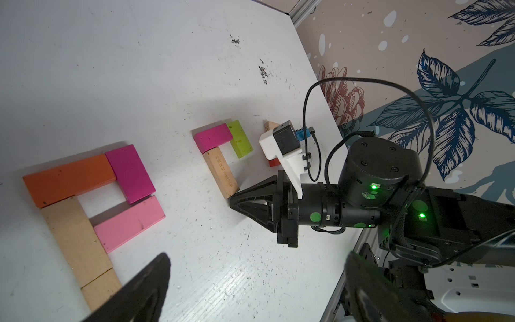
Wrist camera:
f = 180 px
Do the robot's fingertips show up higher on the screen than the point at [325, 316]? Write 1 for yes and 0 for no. 1
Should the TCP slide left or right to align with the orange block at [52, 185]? left
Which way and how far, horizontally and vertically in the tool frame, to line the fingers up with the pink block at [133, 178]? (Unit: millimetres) left 141 mm, down 25 mm
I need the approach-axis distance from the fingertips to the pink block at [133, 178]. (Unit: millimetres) 112 mm
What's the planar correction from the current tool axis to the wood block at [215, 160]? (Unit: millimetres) left 63 mm, down 42 mm
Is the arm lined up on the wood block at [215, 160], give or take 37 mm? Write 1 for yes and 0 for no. 0
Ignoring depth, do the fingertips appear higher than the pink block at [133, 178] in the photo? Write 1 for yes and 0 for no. 0
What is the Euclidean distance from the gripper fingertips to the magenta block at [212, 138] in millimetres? 220 mm
